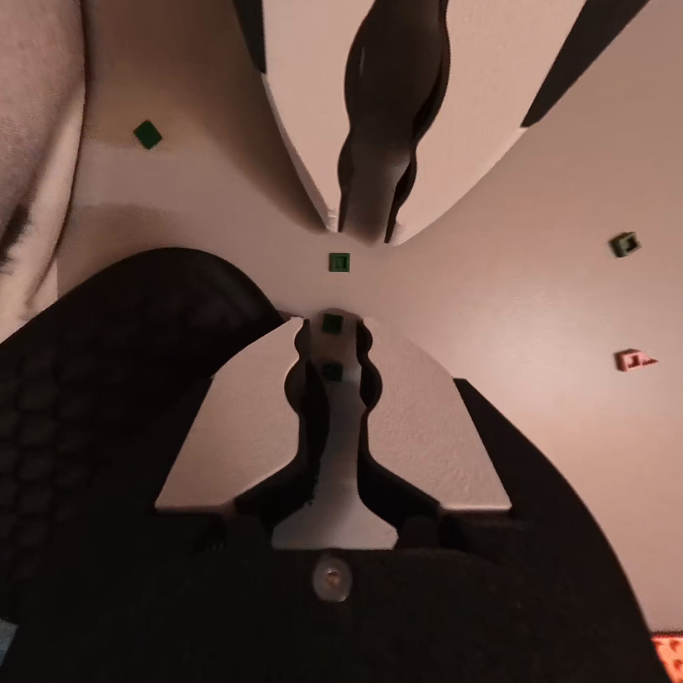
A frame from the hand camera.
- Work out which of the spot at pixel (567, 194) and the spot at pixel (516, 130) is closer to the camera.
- The spot at pixel (516, 130) is closer to the camera.
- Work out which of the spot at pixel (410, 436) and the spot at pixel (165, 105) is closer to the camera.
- The spot at pixel (410, 436) is closer to the camera.
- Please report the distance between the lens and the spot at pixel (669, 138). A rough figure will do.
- Estimated at 14 centimetres.
